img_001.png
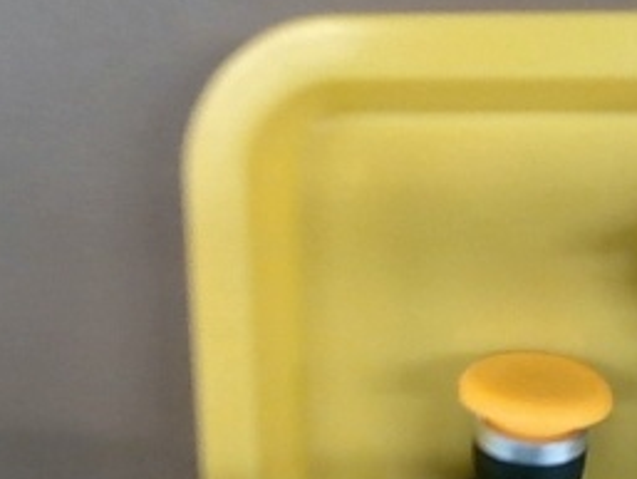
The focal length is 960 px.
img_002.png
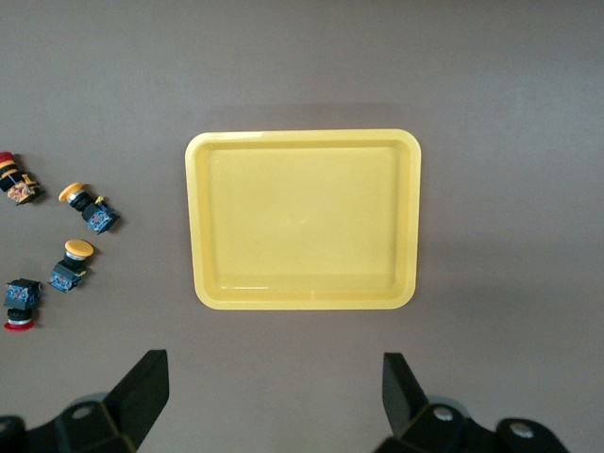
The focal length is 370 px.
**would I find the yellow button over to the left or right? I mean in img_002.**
left

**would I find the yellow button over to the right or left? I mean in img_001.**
right

